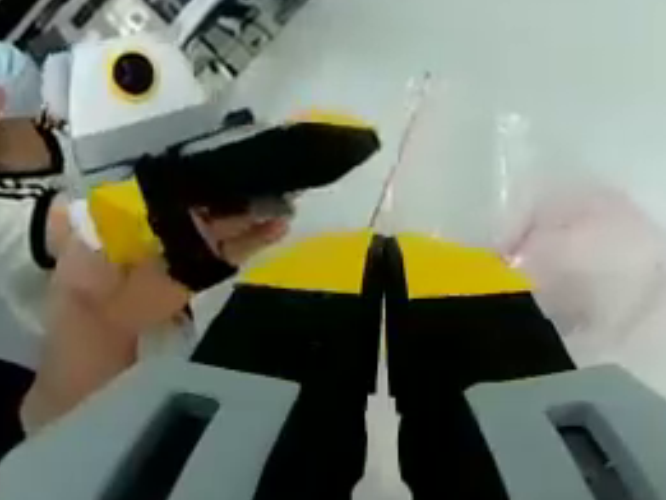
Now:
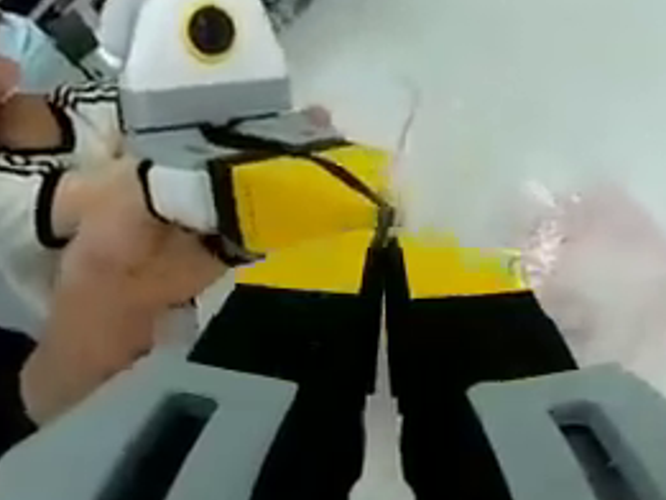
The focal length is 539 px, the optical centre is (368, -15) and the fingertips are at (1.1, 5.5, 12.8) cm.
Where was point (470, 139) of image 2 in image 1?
[455, 147]
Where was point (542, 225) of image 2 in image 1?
[536, 224]
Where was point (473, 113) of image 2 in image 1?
[456, 123]
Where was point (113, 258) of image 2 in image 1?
[93, 281]
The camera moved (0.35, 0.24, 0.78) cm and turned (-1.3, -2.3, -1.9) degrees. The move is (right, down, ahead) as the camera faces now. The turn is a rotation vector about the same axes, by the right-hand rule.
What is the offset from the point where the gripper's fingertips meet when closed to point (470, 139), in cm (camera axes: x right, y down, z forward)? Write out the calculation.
Match in image 1: (455, 147)
Lens distortion: small
With the camera's turn undone = (455, 147) rotated by (1.3, 2.3, 1.9) degrees = (471, 138)
Shift in x = 471 - 470 = 1 px, too small to triangulate
Estimated depth: about 28.3 cm
Right of the camera: about 5.6 cm
Down from the camera: about 8.4 cm
Offset = (right, down, depth) - fingertips = (5.6, 8.4, 28.3) - (1.1, 5.5, 12.8) = (4.5, 2.9, 15.5) cm
If I closed now, would that point be between the fingertips? no
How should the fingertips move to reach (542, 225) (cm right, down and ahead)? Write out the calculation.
Match in image 1: (536, 224)
Lens distortion: too large to triangulate
Estimated depth: about 19.4 cm
Right of the camera: about 7.0 cm
Down from the camera: about 9.7 cm
Offset = (right, down, depth) - fingertips = (7.0, 9.7, 19.4) - (1.1, 5.5, 12.8) = (5.9, 4.2, 6.6) cm
If I closed now, would that point be between the fingertips? no
